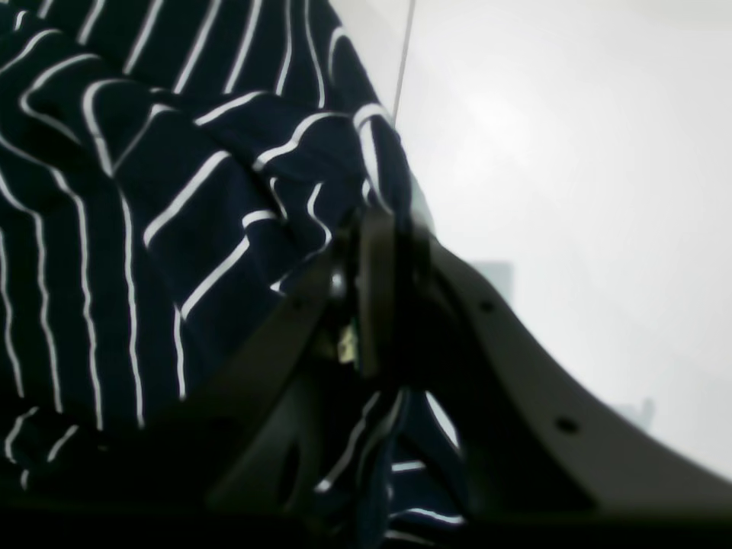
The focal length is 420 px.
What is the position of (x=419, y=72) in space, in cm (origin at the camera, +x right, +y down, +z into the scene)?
(2.3, -8.6, 17.6)

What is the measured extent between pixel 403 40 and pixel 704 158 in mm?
130

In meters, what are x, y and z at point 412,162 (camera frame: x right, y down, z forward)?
(0.020, -0.049, 0.182)

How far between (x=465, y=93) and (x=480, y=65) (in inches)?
0.48

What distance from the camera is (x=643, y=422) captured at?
0.178 metres

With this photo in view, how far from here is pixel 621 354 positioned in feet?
0.576

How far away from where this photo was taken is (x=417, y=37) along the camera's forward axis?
174 millimetres

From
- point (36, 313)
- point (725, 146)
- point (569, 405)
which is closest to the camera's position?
point (569, 405)

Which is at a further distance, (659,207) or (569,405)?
(659,207)

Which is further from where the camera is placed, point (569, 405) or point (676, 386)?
point (676, 386)

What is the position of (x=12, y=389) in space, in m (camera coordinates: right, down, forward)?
(-0.207, 0.067, 0.256)

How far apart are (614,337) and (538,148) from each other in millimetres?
88

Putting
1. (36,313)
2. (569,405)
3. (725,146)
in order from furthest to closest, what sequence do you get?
(36,313)
(725,146)
(569,405)

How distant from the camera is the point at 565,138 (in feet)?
0.547

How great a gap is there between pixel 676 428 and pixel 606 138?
13.0 cm

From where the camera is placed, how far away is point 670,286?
0.166 m

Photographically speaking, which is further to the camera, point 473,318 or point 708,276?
point 708,276

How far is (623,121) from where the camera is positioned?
16.1 centimetres

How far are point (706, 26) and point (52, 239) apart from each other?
29.7 cm

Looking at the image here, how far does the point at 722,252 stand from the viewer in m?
0.160

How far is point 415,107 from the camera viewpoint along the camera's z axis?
179 mm

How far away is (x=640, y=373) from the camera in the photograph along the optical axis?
17.5cm

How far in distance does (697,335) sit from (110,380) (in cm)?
28.9
